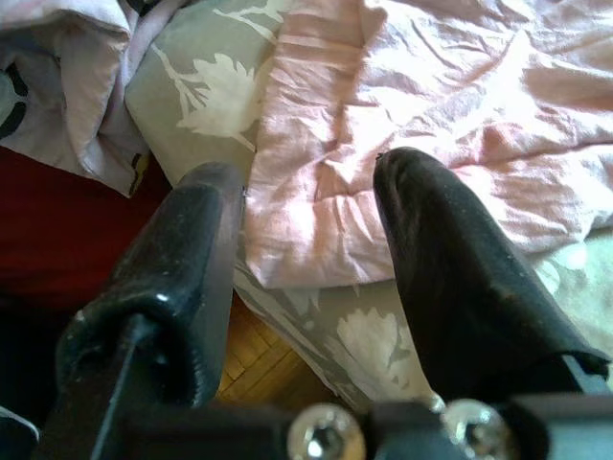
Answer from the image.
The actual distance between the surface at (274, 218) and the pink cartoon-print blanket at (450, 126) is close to 4.0 in.
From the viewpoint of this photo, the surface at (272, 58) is 9.2 in away.
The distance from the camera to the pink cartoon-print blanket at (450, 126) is 7.6 in.
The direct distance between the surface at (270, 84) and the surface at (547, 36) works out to 6.0 in.
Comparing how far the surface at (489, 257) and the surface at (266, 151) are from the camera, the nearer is the surface at (489, 257).
